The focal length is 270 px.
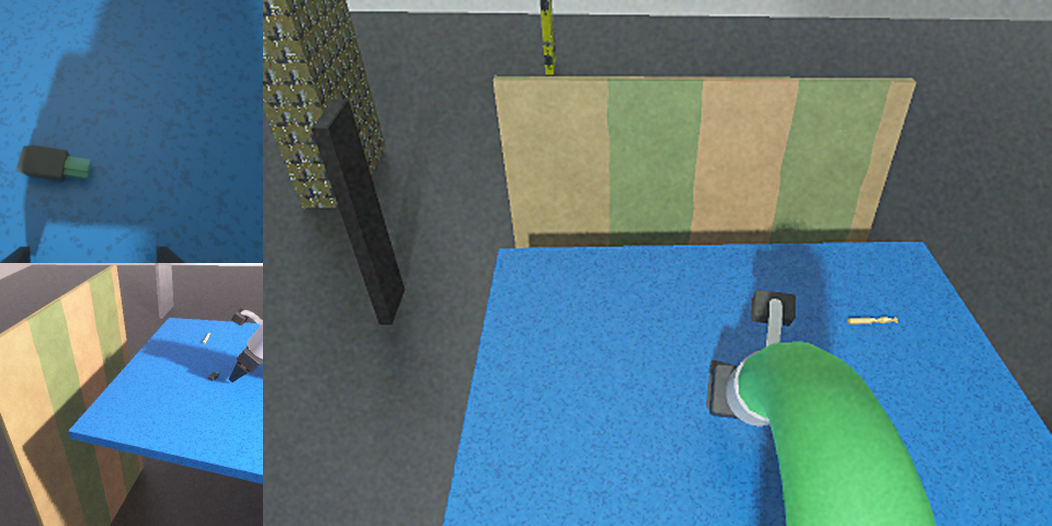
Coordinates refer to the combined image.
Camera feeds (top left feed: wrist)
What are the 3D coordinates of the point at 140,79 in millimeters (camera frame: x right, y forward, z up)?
(6, 203, 39)

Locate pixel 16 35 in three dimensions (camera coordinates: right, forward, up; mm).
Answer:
(-95, 215, 80)

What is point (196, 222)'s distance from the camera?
0.164m

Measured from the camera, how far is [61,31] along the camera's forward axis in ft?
0.718

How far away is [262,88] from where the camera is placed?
20.5 centimetres

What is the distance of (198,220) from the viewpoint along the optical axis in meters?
0.165

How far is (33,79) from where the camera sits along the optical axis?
0.198m

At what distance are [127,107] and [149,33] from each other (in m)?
0.071

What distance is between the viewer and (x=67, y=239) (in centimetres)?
15.5

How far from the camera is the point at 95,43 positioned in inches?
8.46

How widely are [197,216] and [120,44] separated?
0.453 feet

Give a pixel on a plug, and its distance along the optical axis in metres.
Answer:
(52,164), 0.159 metres

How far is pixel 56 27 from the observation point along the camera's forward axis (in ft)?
0.722

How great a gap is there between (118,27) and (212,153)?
0.124 m
